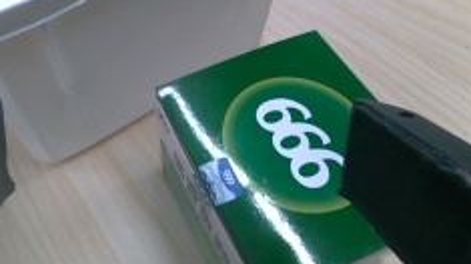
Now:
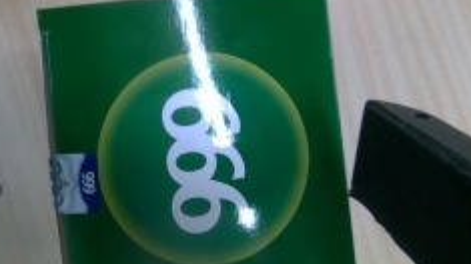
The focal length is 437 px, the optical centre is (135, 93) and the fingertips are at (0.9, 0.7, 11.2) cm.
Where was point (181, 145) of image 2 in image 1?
[278, 134]
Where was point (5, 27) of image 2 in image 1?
[106, 170]
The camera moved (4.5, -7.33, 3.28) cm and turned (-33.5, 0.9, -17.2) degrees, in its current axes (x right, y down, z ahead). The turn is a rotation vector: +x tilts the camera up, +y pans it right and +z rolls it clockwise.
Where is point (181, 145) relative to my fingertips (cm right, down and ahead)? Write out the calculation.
Match in image 1: (278, 134)
Lens distortion: small
Without the rotation = (278, 134) rotated by (33.5, -0.9, 17.2) degrees = (305, -89)
Parallax in y = -89 - 145 = -234 px
Pixels from centre = -89 - 93 = -182 px
Depth = (focal length * move down - pixels from centre * move ahead) / parallax = (437 * (-7.33) - (-182) * 3.28) / (-234) = (-3203.21 - (-596.96)) / (-234) = -2606.25 / (-234) = 11.1 cm
Right of the camera = (x - centre x) * depth / focal length = (181 - 135) * 11.1 / 437 = 1.2 cm
Down from the camera = (y - centre y) * depth / focal length = (145 - 93) * 11.1 / 437 = 1.3 cm
From the fingertips = (right, down, depth) - fingertips = (1.2, 1.3, 11.1) - (0.9, 0.7, 11.2) = (0.3, 0.6, -0.1) cm
Between the fingers? yes
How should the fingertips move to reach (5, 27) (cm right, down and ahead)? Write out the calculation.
Match in image 1: (106, 170)
Lens distortion: small
Without the rotation = (106, 170) rotated by (33.5, -0.9, 17.2) degrees = (114, -108)
Parallax in y = -108 - 27 = -135 px
Pixels from centre = -108 - 93 = -201 px
Depth = (focal length * move down - pixels from centre * move ahead) / parallax = (437 * (-7.33) - (-201) * 3.28) / (-135) = (-3203.21 - (-659.28)) / (-135) = -2543.93 / (-135) = 18.8 cm
Right of the camera = (x - centre x) * depth / focal length = (5 - 135) * 18.8 / 437 = -5.6 cm
Down from the camera = (y - centre y) * depth / focal length = (27 - 93) * 18.8 / 437 = -2.8 cm
From the fingertips = (right, down, depth) - fingertips = (-5.6, -2.8, 18.8) - (0.9, 0.7, 11.2) = (-6.5, -3.5, 7.6) cm
Between the fingers? no
